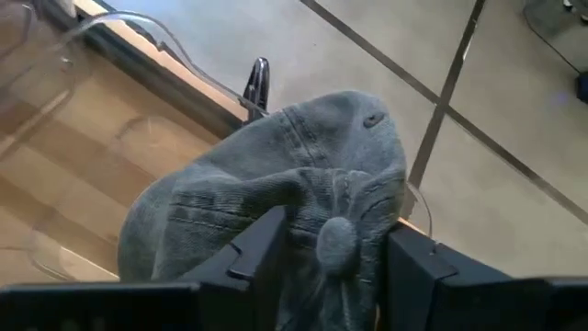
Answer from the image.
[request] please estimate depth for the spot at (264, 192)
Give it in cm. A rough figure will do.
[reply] 10 centimeters.
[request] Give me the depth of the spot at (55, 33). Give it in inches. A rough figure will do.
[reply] 10 inches.
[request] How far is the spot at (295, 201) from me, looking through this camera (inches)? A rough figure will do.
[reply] 4 inches.
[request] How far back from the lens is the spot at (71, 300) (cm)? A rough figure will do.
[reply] 3 centimeters.
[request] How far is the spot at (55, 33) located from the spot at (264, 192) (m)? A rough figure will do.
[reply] 0.28 meters.
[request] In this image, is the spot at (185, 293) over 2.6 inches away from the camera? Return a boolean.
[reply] False
